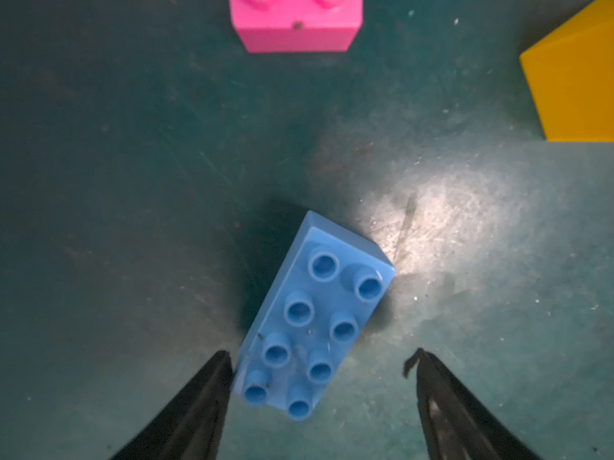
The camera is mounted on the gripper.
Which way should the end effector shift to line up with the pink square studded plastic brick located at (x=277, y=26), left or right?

Looks like left.

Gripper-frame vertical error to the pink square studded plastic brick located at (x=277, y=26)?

It's 100 mm up.

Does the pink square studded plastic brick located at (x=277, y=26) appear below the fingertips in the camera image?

No.

